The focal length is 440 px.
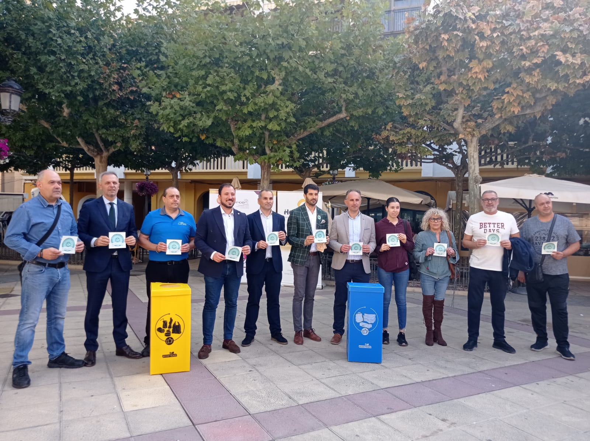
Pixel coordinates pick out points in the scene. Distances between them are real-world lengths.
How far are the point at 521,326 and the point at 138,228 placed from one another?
25.9 meters

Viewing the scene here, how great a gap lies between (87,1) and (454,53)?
9.35 meters

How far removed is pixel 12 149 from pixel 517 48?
14874 mm

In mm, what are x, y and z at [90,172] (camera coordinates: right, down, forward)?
(-11213, -2655, 24359)

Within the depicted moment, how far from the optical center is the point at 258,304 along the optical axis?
5527 mm

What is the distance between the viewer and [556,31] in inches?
343

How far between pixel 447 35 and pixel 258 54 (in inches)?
159

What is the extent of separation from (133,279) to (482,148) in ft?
39.0

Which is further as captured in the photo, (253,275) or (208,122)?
(208,122)

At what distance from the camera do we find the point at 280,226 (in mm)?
5645

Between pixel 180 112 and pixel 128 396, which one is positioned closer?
pixel 128 396

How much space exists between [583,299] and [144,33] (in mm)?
13134

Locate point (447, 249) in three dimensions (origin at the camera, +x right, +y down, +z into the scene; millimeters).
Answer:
(1923, 359, 5598)

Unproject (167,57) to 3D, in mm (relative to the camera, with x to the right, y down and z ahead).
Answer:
(-3633, -4652, 12688)

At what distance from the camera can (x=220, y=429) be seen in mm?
3396

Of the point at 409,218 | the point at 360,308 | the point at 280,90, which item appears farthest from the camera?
the point at 409,218

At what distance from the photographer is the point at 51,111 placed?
12.6 m

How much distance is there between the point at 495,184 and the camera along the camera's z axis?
415 inches

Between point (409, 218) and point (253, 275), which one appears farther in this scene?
point (409, 218)

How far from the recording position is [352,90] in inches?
420

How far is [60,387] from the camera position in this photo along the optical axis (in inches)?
163

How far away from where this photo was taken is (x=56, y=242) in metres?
4.37

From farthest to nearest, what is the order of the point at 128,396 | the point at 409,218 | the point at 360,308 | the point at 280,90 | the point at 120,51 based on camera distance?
the point at 409,218
the point at 120,51
the point at 280,90
the point at 360,308
the point at 128,396
